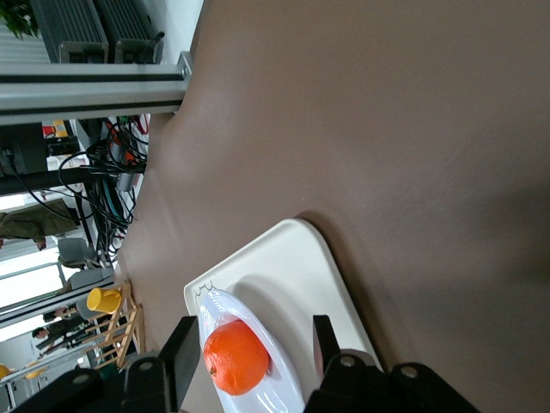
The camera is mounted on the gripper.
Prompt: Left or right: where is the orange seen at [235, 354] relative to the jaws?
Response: From what I can see, left.

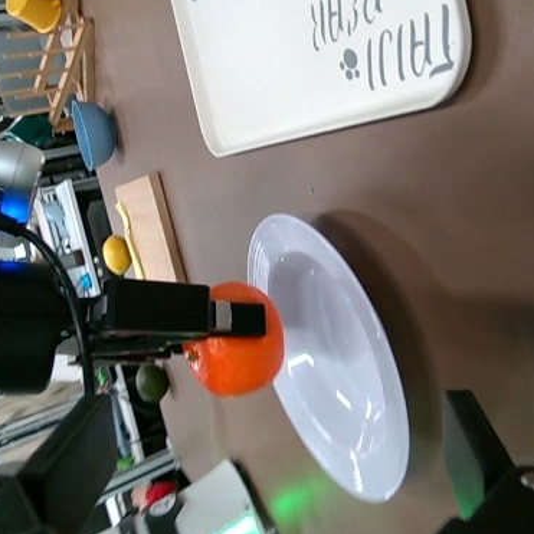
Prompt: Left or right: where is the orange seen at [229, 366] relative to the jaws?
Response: From what I can see, left.

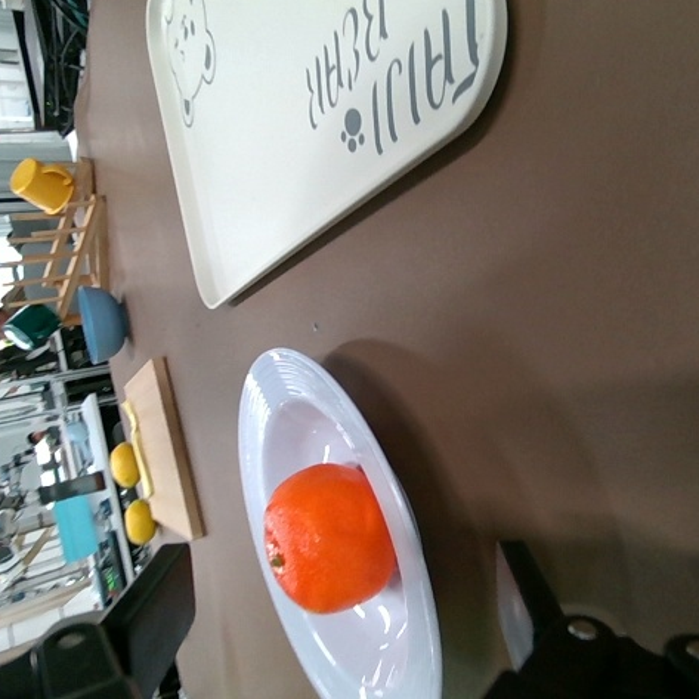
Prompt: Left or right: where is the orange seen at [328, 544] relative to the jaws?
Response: From what I can see, left.

